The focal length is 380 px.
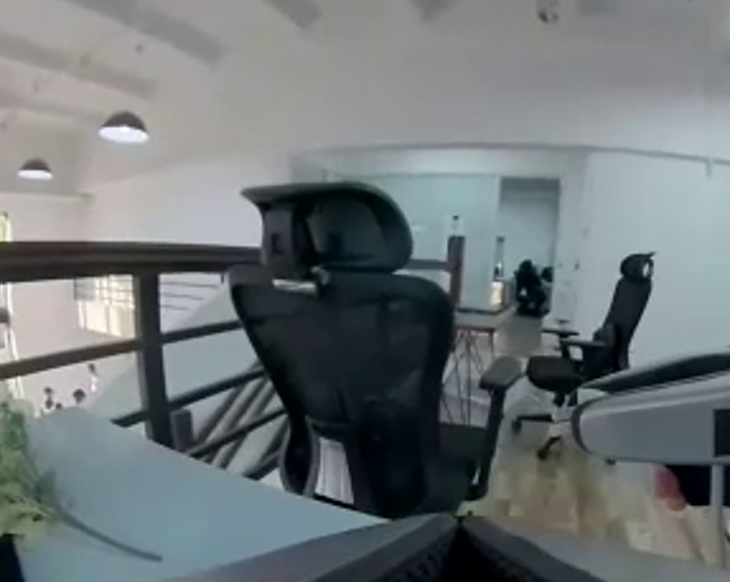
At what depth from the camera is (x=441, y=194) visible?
5.346 m

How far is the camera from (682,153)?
2537 mm

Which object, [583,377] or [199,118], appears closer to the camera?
[583,377]

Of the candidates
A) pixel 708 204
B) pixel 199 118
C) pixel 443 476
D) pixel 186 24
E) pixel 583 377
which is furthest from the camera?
pixel 199 118

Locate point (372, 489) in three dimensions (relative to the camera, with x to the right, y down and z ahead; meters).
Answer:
(0.004, 0.443, 0.798)

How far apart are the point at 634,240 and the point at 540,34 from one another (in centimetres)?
218.2

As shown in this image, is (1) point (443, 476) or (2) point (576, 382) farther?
(2) point (576, 382)

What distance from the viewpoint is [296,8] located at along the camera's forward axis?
12.496ft

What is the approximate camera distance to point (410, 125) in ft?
12.276

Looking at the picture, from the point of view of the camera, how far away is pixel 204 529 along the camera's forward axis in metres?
0.318

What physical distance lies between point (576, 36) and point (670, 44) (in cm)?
89.0

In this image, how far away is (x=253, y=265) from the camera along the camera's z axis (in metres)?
0.795

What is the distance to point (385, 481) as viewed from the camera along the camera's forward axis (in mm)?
813

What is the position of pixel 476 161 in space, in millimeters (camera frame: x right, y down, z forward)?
(1373, -1685, 4644)

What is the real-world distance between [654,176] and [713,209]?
610 mm

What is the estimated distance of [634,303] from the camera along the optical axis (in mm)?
1732

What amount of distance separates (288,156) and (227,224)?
1170mm

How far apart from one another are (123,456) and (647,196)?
3729 mm

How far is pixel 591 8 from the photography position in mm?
2735

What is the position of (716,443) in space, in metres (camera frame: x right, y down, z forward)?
(0.128, 0.056, 0.097)

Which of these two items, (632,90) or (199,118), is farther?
(199,118)

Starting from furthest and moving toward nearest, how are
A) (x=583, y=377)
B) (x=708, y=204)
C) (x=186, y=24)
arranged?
(x=186, y=24) → (x=708, y=204) → (x=583, y=377)

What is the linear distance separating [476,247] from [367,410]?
4.719 meters
